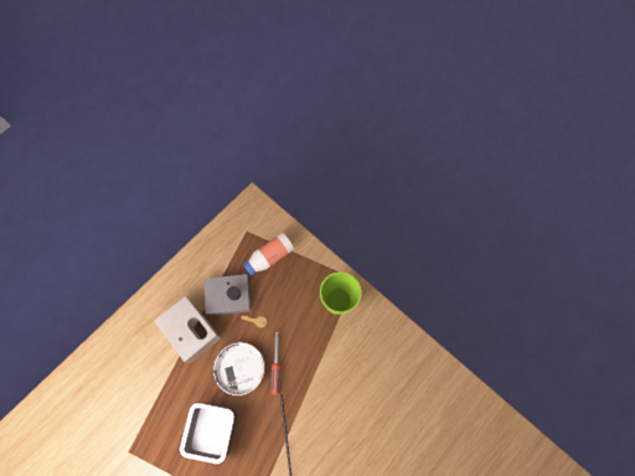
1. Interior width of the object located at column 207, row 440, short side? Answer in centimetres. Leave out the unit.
7.2
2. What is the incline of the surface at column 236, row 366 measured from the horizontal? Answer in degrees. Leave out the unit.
0
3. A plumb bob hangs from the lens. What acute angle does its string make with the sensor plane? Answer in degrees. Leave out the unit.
72
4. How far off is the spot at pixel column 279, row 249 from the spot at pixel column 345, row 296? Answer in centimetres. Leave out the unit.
17.3
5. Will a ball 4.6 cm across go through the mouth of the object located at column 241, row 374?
yes
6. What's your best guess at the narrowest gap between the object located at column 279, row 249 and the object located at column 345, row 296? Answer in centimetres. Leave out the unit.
11.3
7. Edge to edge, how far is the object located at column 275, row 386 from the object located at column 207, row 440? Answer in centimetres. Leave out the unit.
7.5
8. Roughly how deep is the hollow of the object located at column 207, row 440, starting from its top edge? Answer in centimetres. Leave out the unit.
5.6
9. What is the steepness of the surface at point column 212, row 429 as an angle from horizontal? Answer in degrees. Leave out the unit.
0
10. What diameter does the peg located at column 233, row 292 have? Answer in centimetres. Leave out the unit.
2.8
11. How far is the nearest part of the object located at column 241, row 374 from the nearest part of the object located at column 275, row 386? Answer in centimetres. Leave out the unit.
1.7
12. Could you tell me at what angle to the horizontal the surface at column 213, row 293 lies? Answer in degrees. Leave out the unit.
0
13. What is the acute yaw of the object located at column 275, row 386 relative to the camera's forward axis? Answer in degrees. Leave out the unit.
1
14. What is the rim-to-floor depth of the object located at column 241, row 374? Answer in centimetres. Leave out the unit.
2.0
